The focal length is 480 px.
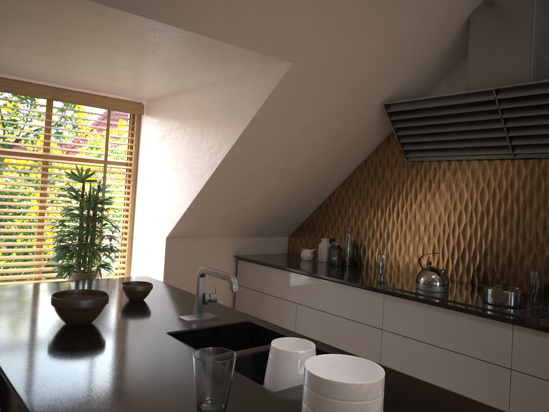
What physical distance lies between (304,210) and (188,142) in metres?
1.24

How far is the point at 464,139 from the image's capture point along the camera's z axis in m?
3.05

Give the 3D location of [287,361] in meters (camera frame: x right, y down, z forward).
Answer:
(0.04, 0.52, 1.41)

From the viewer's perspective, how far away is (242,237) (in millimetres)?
4103

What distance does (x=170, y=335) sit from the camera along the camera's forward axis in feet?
5.66

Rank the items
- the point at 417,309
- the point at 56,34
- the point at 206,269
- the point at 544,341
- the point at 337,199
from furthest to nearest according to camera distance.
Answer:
the point at 337,199 → the point at 417,309 → the point at 56,34 → the point at 544,341 → the point at 206,269

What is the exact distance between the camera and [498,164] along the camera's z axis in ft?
9.79

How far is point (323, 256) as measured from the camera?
3.97m

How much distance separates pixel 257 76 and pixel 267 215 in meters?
1.41

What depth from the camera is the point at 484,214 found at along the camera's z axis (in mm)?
3036

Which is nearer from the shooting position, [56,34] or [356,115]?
[56,34]

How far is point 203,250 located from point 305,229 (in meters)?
0.96

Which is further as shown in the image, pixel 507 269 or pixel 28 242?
pixel 28 242

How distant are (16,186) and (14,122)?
19.0 inches

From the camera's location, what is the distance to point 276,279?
362cm

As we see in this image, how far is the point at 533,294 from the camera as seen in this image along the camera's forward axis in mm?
2497

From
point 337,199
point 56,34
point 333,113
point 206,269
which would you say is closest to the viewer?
point 206,269

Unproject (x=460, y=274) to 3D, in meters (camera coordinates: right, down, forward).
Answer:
(1.23, 0.58, 3.13)

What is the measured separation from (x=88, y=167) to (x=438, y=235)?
9.15 feet

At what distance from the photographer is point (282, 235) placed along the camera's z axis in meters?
4.38

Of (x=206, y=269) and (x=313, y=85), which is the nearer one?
(x=206, y=269)

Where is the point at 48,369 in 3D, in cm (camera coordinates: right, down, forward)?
(-64, 52, 134)

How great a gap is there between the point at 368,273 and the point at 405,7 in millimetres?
1819
